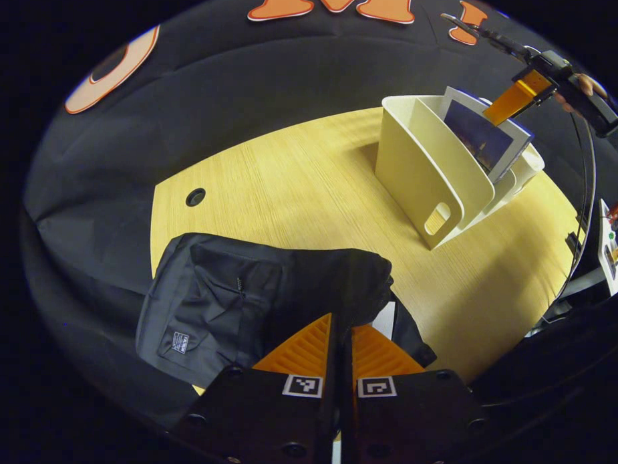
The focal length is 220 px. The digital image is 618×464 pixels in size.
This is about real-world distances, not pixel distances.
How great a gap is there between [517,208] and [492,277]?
0.849 feet

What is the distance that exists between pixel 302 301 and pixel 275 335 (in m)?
0.073

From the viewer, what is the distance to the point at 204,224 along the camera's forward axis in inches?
17.11

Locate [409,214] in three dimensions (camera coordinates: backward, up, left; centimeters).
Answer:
(-37.0, 3.9, -18.8)

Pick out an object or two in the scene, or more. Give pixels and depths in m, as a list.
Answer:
- worktop (313,190): 0.436 m

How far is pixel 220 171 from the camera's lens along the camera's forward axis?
20.11 inches

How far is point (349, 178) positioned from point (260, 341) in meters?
0.391

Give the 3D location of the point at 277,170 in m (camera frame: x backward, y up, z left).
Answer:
(-0.480, 0.161, 0.076)

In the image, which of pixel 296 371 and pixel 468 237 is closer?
pixel 296 371

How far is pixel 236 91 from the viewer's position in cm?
36.6

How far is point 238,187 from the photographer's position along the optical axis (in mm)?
472

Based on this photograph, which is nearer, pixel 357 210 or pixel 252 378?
pixel 252 378

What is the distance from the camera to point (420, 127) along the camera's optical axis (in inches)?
12.32

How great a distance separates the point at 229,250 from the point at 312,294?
0.524ft

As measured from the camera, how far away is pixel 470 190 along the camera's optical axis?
27.0 cm

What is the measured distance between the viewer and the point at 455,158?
26.9 centimetres

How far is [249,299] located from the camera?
0.991 ft

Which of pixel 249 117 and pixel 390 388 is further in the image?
pixel 249 117
